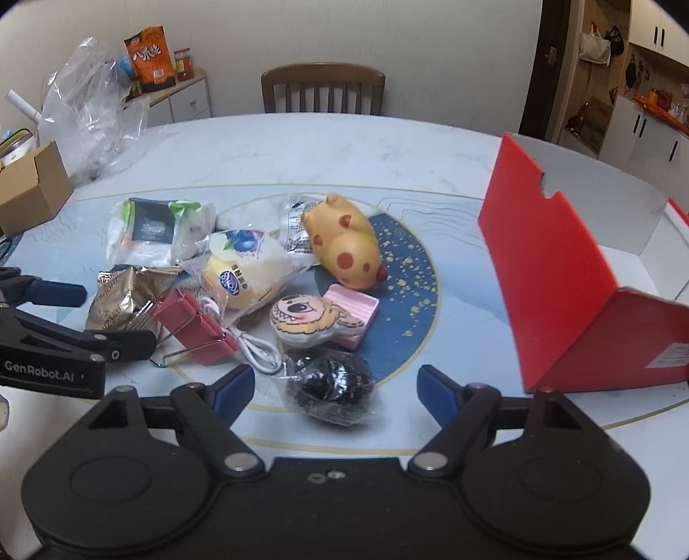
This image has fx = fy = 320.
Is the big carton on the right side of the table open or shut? It is open at the top.
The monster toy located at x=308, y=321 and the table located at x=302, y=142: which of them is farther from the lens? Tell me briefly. I'd go with the table.
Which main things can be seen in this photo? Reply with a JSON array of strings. ["table", "red and white box", "cardboard box", "binder clip", "white cable", "yellow spotted toy", "cartoon-faced item", "black item in clear plastic", "brown shiny packet", "clear plastic bag", "chair", "cabinets", "black grippers"]
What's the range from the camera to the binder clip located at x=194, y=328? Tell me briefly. About 19 centimeters.
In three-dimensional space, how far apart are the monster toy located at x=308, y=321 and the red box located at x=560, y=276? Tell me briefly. About 16 centimeters apart.
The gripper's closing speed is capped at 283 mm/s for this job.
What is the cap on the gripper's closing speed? 283 mm/s
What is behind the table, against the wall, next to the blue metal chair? The chair is brown, not blue; a white cabinet is near it.
